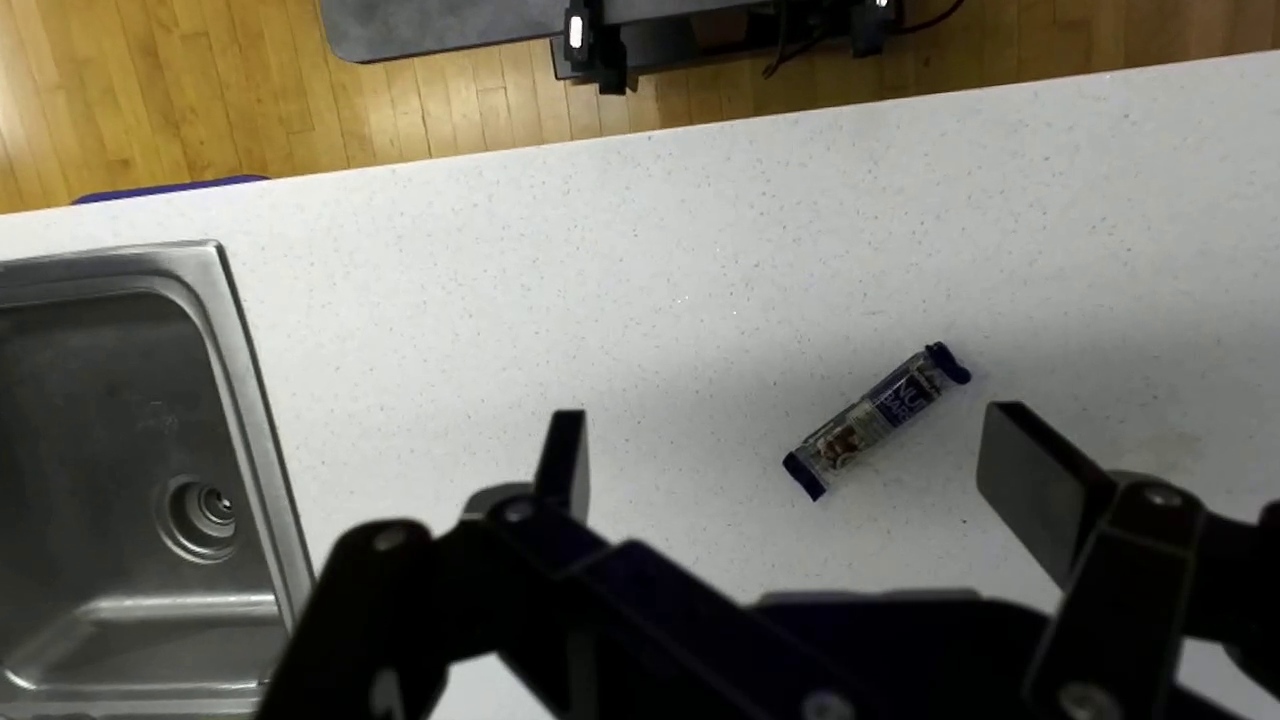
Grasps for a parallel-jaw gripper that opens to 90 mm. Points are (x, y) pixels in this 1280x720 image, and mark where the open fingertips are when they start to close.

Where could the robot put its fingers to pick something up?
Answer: [[849, 392], [891, 438]]

